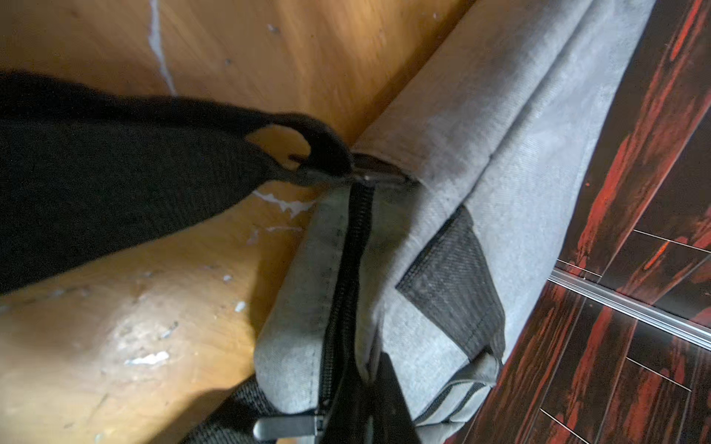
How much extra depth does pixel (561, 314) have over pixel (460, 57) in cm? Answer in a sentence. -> The range offset of pixel (561, 314) beyond pixel (460, 57) is 61.8 centimetres.
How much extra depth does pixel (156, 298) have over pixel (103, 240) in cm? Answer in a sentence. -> The range offset of pixel (156, 298) beyond pixel (103, 240) is 2.0 centimetres.
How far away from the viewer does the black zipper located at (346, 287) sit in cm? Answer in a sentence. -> Looking through the camera, the black zipper located at (346, 287) is about 9.0 centimetres away.
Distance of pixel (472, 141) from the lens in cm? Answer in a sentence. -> In camera coordinates, pixel (472, 141) has a depth of 9.4 centimetres.
